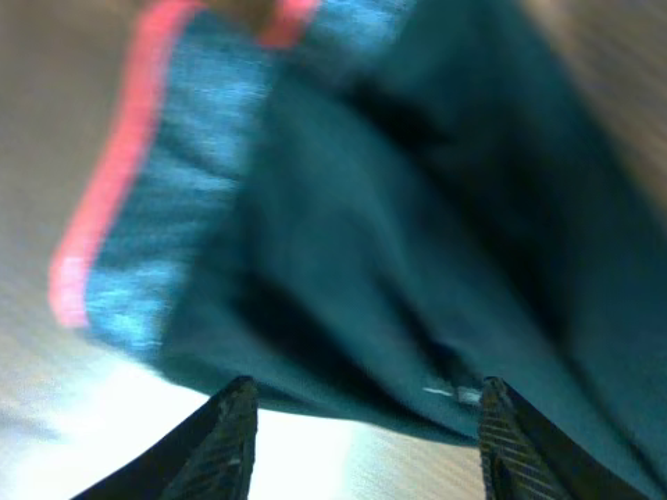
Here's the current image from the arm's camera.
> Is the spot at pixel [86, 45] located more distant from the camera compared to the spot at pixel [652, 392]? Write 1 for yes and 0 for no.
1
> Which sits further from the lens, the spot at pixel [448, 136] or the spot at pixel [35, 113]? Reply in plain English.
The spot at pixel [35, 113] is the farther one.
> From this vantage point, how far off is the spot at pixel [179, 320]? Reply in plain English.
I'd estimate 20.1 cm.
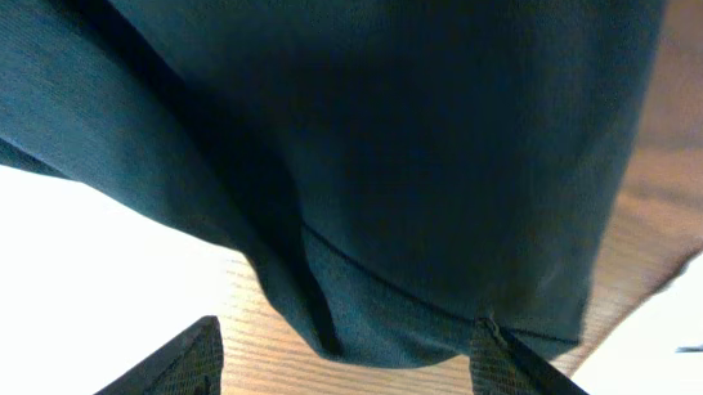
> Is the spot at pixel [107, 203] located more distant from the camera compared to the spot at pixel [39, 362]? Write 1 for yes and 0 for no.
0
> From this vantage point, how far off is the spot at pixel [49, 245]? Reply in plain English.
I'd estimate 12.8 cm.
